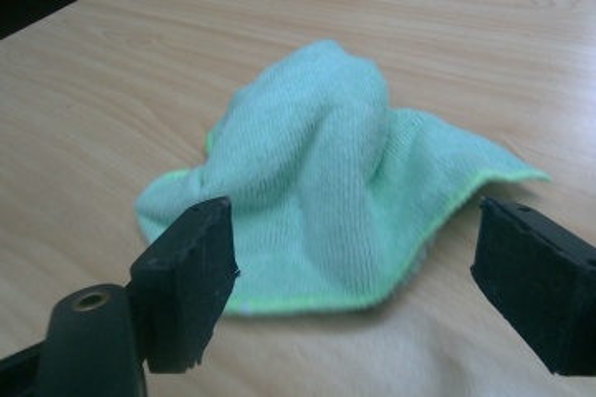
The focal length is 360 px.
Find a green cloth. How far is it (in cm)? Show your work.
Location: (345, 172)
Edges: (226, 310), (415, 111)
Size in the image = √((415 − 226)² + (310 − 111)²) = 274 px
Actual size ≈ 12.5 cm
Distance = focal length × actual size ÷ size in the image = 360 × 12.5 ÷ 274 = 16.4 cm
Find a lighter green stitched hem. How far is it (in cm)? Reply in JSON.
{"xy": [302, 303], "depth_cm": 13.9}
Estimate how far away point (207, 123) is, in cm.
23.1
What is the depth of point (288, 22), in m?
0.304
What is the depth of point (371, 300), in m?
0.139
